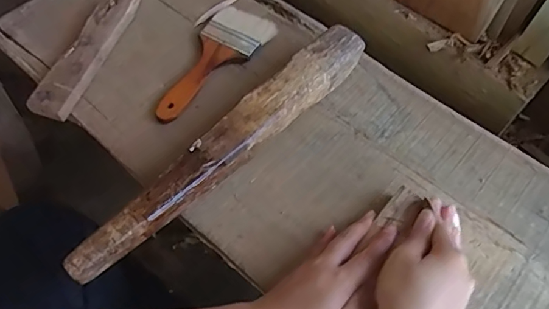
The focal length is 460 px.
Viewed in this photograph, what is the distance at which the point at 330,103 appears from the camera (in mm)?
534

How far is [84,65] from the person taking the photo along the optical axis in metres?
0.521

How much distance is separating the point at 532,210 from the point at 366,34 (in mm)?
398

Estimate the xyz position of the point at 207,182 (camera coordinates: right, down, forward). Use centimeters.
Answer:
(-6.6, 2.8, 44.8)

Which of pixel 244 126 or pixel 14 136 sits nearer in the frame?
pixel 244 126

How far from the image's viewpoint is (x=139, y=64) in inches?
21.71

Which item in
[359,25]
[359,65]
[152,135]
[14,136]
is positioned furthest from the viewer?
[359,25]

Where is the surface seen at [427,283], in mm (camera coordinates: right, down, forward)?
(118, 99, 355)

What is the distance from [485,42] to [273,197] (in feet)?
1.474

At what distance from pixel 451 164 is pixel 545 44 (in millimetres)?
321

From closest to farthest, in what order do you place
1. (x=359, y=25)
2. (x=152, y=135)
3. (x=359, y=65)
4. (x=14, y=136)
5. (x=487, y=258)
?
(x=487, y=258) < (x=152, y=135) < (x=359, y=65) < (x=14, y=136) < (x=359, y=25)

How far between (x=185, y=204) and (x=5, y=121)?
37.5 centimetres

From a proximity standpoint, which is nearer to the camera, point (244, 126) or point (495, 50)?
point (244, 126)

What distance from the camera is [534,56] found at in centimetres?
69.1

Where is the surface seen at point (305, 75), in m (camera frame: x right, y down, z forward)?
(0.033, -0.084, 0.488)

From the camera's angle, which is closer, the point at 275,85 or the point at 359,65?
the point at 275,85

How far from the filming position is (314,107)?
52.9 centimetres

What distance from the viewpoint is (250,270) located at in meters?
0.441

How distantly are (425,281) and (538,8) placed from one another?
0.502 metres

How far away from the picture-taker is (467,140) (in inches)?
20.24

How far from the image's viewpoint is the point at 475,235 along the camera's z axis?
461 millimetres

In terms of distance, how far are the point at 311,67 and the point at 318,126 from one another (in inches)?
2.63

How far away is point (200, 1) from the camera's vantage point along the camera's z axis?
1.963 ft
